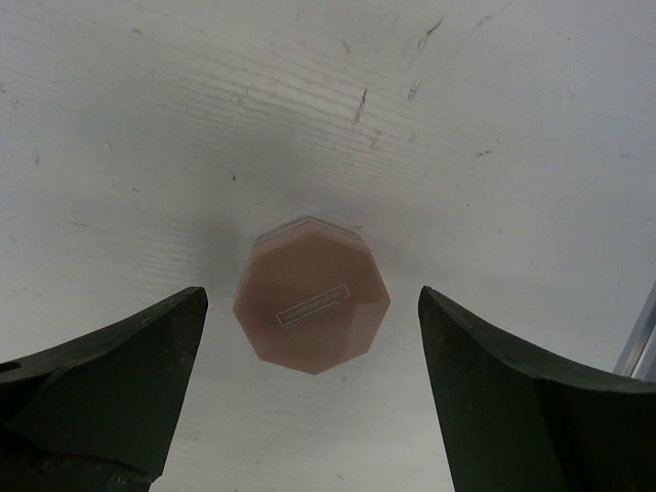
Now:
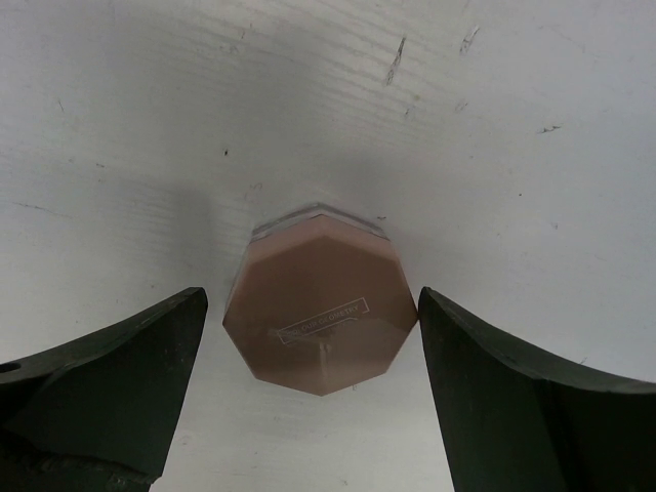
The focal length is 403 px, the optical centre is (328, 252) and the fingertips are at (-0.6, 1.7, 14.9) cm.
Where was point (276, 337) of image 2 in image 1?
[275, 320]
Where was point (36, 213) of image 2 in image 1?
[83, 230]
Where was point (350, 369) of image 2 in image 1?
[337, 348]
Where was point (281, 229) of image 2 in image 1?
[277, 234]
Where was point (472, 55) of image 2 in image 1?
[417, 100]
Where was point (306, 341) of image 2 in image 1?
[300, 324]
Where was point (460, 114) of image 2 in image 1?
[413, 143]
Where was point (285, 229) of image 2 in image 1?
[281, 233]
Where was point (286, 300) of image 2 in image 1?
[283, 287]
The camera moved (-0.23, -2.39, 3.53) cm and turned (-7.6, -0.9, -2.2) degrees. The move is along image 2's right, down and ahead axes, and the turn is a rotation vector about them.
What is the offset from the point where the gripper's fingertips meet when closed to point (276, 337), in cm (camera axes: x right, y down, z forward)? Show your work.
In image 1: (275, 320)
Lens distortion: small
Without the rotation = (275, 320) rotated by (7.6, 0.9, 2.2) degrees = (281, 264)
Disparity in y = 264 - 337 = -73 px
Pixels from centre = 264 - 252 = 12 px
Depth = (focal length × move down - pixels from centre × move ahead) / disparity = (403 × (-2.39) - 12 × 3.53) / (-73) = (-963.17 - 42.36) / (-73) = -1005.53 / (-73) = 13.8 cm
Right of the camera = (x - centre x) × depth / focal length = (276 - 328) × 13.8 / 403 = -1.8 cm
Down from the camera = (y - centre y) × depth / focal length = (337 - 252) × 13.8 / 403 = 2.9 cm
From the fingertips = (right, down, depth) - fingertips = (-1.8, 2.9, 13.8) - (-0.6, 1.7, 14.9) = (-1.2, 1.2, -1.1) cm
Would the fingertips close on that exact spot? yes
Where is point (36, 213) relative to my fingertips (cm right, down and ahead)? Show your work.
In image 1: (83, 230)
Lens distortion: small
Without the rotation = (83, 230) rotated by (7.6, 0.9, 2.2) degrees = (89, 167)
Disparity in x = 89 - 36 = 53 px
Pixels from centre = 89 - 328 = -239 px
Depth = (focal length × move right - pixels from centre × move ahead) / disparity = (403 × (-0.23) - (-239) × 3.53) / 53 = (-92.69 - (-843.67)) / 53 = 750.98 / 53 = 14.2 cm
Right of the camera = (x - centre x) × depth / focal length = (36 - 328) × 14.2 / 403 = -10.3 cm
Down from the camera = (y - centre y) × depth / focal length = (213 - 252) × 14.2 / 403 = -1.4 cm
From the fingertips = (right, down, depth) - fingertips = (-10.3, -1.4, 14.2) - (-0.6, 1.7, 14.9) = (-9.7, -3.1, -0.7) cm
Would the fingertips close on that exact spot? no
